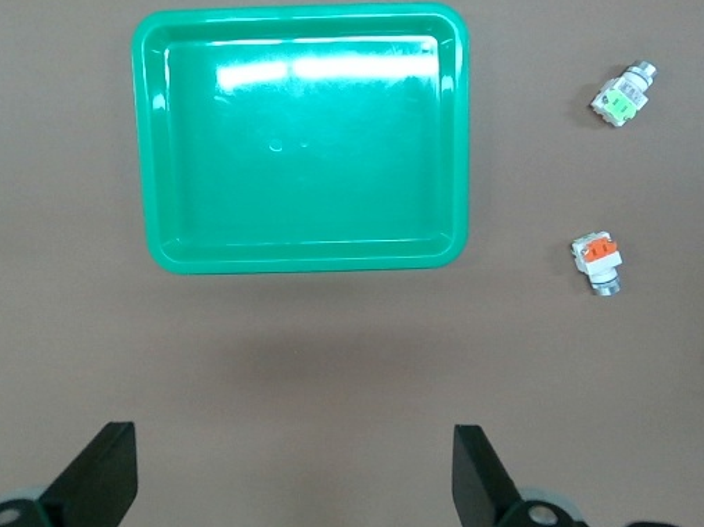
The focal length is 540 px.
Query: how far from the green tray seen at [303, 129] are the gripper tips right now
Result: 43.6 cm
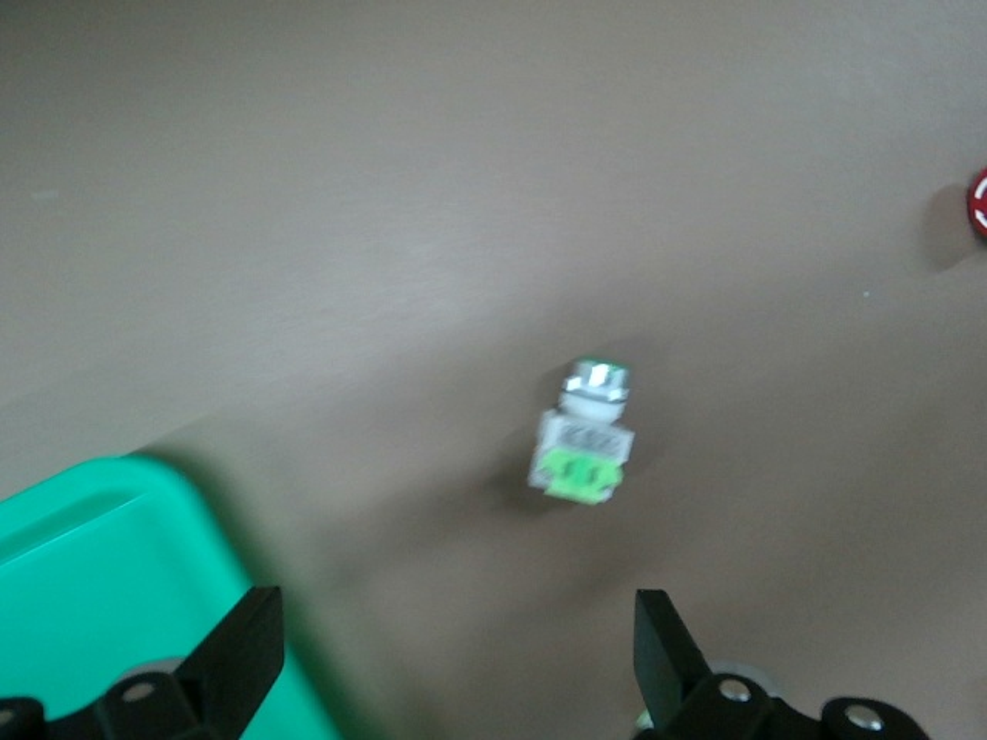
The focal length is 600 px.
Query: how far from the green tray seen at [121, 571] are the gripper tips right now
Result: 21.2 cm
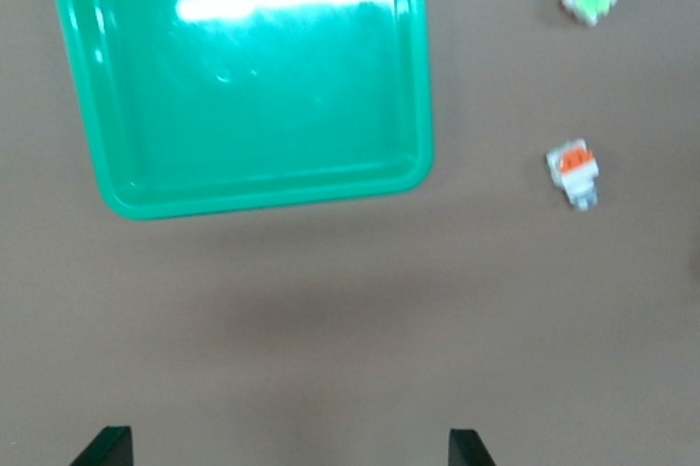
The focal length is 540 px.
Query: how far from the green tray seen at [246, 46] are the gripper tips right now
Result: 43.8 cm
